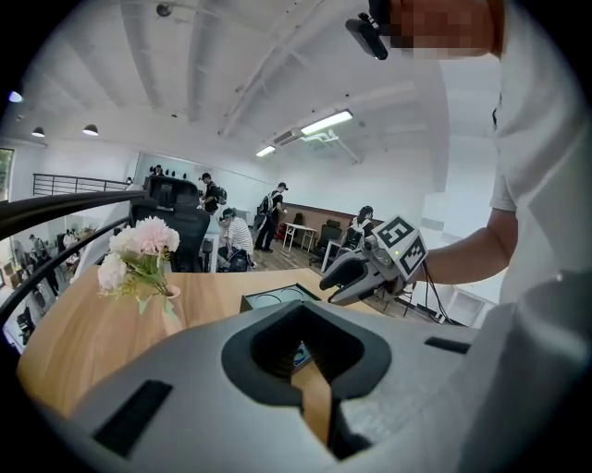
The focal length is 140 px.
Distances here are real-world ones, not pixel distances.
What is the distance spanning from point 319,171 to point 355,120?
1.937 m

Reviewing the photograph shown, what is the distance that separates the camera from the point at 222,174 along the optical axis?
13.849 feet

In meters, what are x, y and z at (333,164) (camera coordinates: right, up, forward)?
(0.962, 1.943, 3.595)

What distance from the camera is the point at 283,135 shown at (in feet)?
8.964

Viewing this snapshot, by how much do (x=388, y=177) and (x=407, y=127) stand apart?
105.5cm

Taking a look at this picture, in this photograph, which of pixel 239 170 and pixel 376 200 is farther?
pixel 239 170

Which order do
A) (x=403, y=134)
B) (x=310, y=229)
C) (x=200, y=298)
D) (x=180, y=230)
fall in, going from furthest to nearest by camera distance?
(x=310, y=229) > (x=403, y=134) > (x=180, y=230) > (x=200, y=298)

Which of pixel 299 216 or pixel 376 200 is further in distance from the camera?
pixel 299 216

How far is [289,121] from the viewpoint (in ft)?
9.155

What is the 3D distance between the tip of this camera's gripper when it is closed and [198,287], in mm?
542

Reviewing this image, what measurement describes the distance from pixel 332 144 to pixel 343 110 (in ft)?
3.421

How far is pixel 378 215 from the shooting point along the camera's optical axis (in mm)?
2662

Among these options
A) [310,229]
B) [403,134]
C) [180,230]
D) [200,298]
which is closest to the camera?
[200,298]

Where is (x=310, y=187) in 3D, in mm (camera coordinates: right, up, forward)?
(353, 1445, 4203)

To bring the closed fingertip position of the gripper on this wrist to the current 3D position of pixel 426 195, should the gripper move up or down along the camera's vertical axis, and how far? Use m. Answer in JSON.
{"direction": "up", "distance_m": 0.717}

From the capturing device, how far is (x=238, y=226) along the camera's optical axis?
79.57 inches

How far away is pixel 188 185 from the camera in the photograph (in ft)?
2.163

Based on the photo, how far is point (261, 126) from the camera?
10.439ft

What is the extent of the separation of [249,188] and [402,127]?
4.771 m

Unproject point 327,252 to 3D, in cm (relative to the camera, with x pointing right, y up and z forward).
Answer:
(56.3, -36.4, 266.2)

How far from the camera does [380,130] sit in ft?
6.867

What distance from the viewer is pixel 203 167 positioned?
3.853 metres

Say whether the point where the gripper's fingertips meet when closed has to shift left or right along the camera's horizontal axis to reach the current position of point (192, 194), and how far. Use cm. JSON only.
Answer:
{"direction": "left", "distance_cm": 63.6}

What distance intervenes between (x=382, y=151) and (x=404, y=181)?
0.897 m

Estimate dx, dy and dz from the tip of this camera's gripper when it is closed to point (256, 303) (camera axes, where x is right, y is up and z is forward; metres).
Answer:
(-0.129, -0.145, 0.253)

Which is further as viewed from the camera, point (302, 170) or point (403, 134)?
point (302, 170)

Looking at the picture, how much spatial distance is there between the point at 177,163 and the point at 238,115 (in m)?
2.640
